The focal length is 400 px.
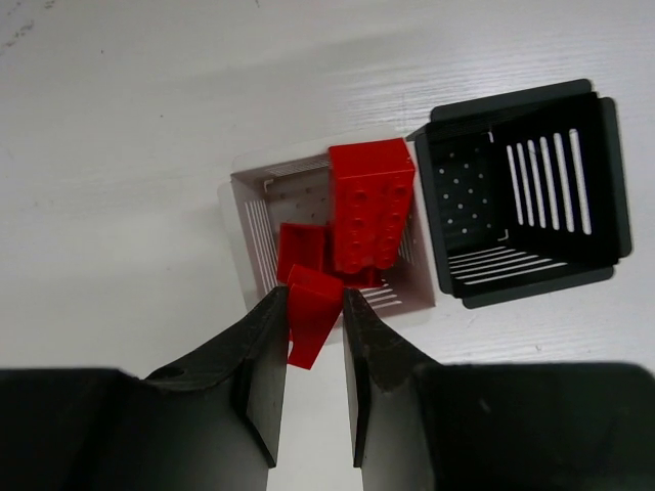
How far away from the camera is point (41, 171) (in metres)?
0.265

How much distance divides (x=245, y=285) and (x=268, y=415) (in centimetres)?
7.9

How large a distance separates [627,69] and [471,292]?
0.214 metres

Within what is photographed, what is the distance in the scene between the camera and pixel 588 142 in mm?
175

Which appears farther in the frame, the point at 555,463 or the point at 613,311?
the point at 613,311

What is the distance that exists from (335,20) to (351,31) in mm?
12

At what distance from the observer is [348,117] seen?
0.870 ft

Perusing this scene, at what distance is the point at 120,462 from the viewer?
0.039 m

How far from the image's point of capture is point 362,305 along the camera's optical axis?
4.65 inches

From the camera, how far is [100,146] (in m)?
0.264

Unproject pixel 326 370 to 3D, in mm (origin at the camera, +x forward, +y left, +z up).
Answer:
(288, 3, -86)

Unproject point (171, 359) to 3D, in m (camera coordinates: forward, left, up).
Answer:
(0.284, 0.114, -0.077)

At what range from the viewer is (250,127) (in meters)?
0.265

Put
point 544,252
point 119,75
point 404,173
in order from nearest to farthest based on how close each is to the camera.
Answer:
point 404,173, point 544,252, point 119,75

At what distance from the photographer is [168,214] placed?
27.1 cm

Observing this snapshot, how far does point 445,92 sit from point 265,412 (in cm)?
24.0

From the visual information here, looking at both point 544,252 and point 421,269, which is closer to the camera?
point 421,269
